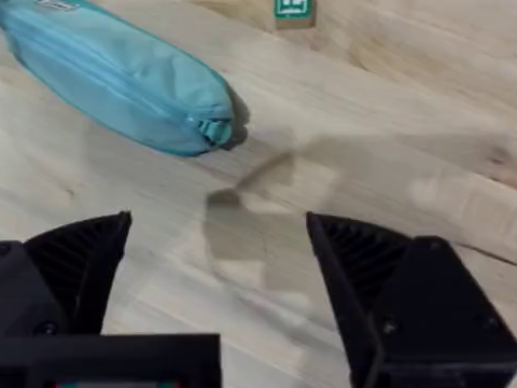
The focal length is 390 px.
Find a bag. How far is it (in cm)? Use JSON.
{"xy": [115, 75], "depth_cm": 28.6}
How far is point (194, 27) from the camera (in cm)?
36.2
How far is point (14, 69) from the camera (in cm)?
39.8
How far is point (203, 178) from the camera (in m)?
0.37
